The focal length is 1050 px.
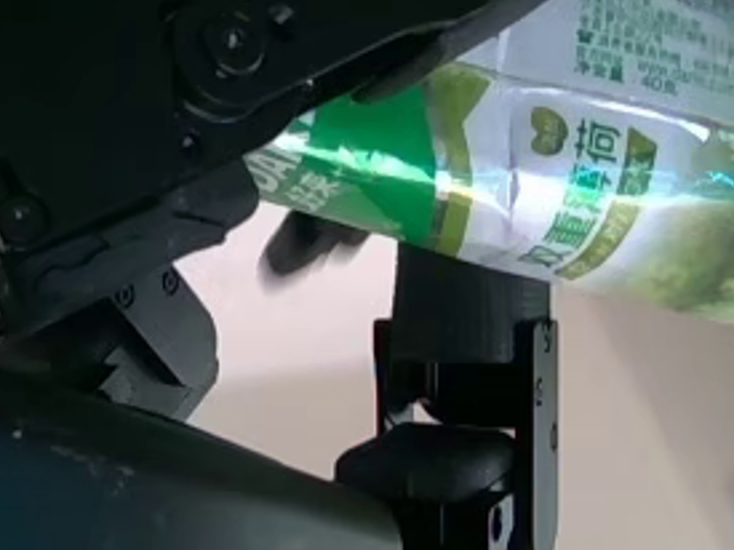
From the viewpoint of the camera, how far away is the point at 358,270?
26.88 inches

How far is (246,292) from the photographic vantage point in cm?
64.4

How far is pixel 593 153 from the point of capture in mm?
141

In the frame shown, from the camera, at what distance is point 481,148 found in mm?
135

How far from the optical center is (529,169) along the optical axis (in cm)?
13.8

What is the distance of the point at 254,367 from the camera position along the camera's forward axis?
75.9 cm

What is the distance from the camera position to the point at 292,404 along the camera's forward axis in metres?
0.858
